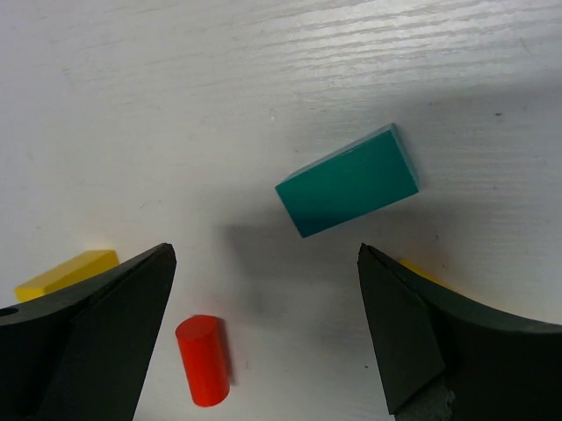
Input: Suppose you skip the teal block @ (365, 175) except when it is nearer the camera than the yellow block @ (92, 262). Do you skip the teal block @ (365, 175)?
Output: No
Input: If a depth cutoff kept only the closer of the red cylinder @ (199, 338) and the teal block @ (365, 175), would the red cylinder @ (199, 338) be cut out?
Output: Yes
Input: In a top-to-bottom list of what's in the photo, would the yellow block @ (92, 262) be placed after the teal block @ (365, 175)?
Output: Yes
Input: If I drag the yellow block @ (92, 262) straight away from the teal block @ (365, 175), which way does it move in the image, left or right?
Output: Left
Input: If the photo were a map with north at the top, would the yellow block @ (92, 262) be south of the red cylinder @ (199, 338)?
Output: No
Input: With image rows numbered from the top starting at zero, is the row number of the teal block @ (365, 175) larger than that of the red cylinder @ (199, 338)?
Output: No
